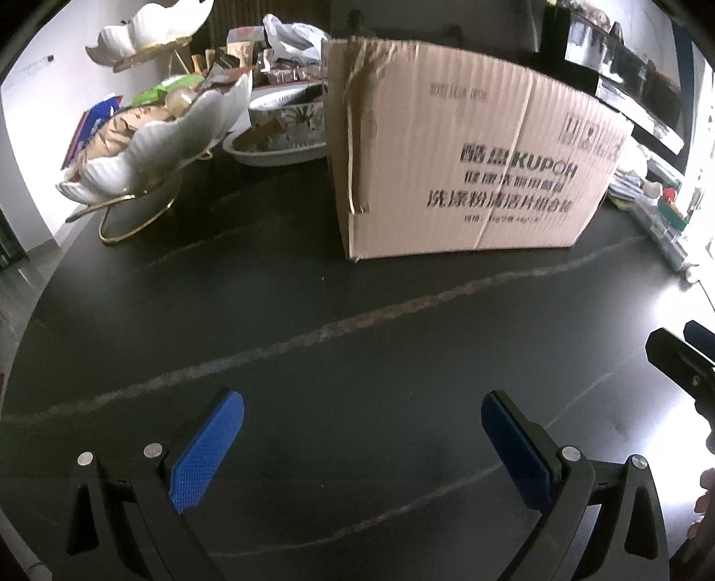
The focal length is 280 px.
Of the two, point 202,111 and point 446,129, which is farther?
point 202,111

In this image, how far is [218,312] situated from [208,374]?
4.8 cm

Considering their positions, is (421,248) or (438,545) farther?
(421,248)

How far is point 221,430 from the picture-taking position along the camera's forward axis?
0.085 m

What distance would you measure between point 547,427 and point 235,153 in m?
0.418

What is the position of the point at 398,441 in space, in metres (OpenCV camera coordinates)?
(0.021, 0.077, 0.130)

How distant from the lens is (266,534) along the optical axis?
9.6 centimetres

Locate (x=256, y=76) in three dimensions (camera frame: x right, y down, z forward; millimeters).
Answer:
(-475, -1020, 1000)

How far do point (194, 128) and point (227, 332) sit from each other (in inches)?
7.70

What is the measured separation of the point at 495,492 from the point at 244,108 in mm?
405

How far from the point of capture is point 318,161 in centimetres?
32.5

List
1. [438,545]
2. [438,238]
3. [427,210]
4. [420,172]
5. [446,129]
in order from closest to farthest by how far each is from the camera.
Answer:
[438,545] < [446,129] < [420,172] < [427,210] < [438,238]

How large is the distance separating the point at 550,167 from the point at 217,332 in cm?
25.6

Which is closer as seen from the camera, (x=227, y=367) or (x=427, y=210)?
(x=227, y=367)

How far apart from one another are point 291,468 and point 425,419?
0.246 ft

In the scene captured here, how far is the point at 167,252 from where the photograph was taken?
228 millimetres

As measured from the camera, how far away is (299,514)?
105mm

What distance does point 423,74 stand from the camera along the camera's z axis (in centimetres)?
10.5

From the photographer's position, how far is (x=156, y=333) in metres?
0.171

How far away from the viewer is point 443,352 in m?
0.162

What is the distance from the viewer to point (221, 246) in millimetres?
227

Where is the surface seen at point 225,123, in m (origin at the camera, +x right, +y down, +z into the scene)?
(-0.141, -0.182, 0.243)

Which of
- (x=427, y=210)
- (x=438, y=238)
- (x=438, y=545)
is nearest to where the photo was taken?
(x=438, y=545)
